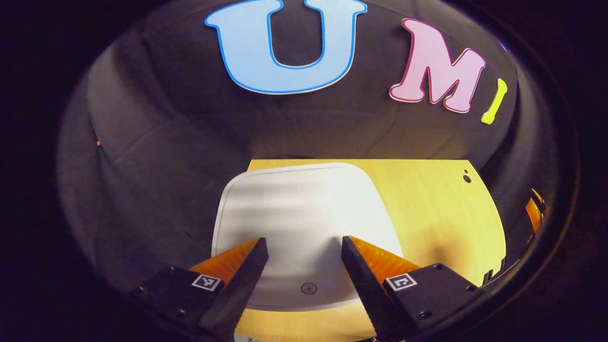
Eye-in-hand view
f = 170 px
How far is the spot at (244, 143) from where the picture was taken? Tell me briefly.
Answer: The distance from the camera to the spot at (244, 143) is 52 cm.
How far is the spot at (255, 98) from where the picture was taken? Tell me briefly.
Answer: The distance from the camera to the spot at (255, 98) is 36 cm.
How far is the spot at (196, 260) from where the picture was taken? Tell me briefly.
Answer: The distance from the camera to the spot at (196, 260) is 67 cm.
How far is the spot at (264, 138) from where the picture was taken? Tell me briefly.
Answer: The distance from the camera to the spot at (264, 138) is 50 cm.
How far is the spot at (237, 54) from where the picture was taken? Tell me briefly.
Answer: The distance from the camera to the spot at (237, 54) is 25 cm.
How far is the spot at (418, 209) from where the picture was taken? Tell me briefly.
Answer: The distance from the camera to the spot at (418, 209) is 48 cm.
